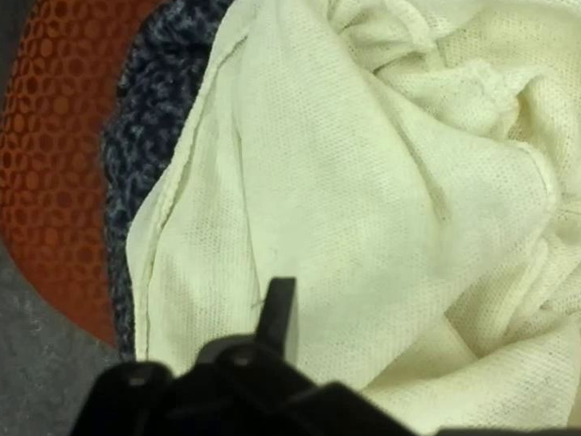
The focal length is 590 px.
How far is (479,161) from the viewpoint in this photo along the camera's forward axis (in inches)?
8.40

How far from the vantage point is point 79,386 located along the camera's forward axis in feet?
3.584

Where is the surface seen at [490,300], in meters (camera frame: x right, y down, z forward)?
(0.082, 0.034, 0.234)

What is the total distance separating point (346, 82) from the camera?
22.4cm

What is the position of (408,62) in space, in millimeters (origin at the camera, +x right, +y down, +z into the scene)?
(47, -62, 231)

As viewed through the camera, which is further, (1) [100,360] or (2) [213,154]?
(1) [100,360]

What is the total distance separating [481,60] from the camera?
0.219 m

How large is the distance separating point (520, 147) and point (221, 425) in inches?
6.01

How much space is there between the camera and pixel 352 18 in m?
0.230

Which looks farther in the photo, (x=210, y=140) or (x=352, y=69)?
(x=210, y=140)

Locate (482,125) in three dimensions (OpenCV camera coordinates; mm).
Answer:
(73, -35, 220)

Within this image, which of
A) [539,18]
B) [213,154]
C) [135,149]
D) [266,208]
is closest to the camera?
[539,18]

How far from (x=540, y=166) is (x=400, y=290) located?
0.070 m

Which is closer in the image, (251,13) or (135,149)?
(251,13)

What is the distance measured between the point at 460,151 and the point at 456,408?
0.335 ft

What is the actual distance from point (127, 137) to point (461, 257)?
8.14 inches

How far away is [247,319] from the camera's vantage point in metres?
0.260

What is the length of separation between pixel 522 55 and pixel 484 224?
6.6 cm

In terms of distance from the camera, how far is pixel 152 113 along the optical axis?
0.339 meters

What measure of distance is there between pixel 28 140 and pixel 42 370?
2.470 feet

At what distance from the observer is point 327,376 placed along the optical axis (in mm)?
237

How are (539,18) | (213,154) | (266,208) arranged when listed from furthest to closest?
(213,154)
(266,208)
(539,18)

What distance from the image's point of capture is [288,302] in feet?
0.463
